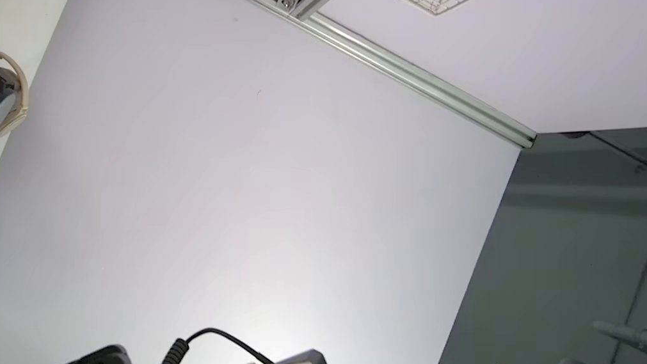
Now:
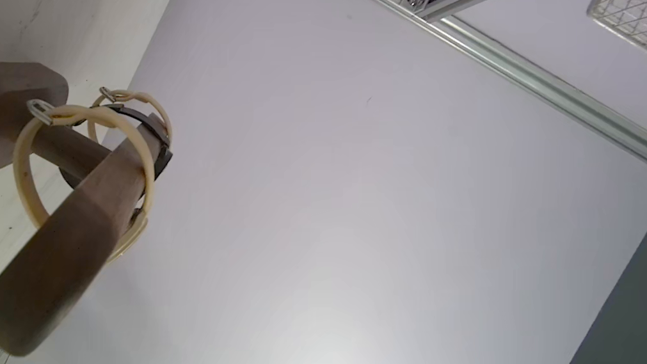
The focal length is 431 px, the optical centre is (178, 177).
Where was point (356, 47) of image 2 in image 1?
[243, 46]
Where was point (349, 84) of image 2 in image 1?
[240, 79]
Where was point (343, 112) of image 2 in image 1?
[237, 104]
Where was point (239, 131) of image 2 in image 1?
[143, 127]
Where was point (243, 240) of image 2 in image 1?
[154, 230]
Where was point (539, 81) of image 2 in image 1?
[399, 68]
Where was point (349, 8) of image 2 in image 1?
[234, 12]
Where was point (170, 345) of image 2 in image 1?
[90, 341]
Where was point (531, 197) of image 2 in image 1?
[406, 171]
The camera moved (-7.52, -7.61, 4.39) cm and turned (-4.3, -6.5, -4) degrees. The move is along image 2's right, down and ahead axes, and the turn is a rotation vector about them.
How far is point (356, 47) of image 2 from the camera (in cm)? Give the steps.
Same point in image 1: (243, 46)
Lens distortion: small, but non-square pixels can throw off triangulation
Depth: about 76.0 cm
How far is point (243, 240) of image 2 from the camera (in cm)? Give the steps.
Same point in image 1: (154, 230)
Lens distortion: small
With the camera's turn undone = (154, 230) rotated by (4.3, 6.5, 4) degrees = (200, 197)
Shift in x = 200 - 243 = -43 px
Pixels from centre = 200 - 178 = 22 px
Depth = (focal length * move right - pixels from centre * move ahead) / shift = (431 * (-7.52) - 22 * 4.39) / (-43) = (-3241.12 - 96.58) / (-43) = -3337.7 / (-43) = 77.6 cm
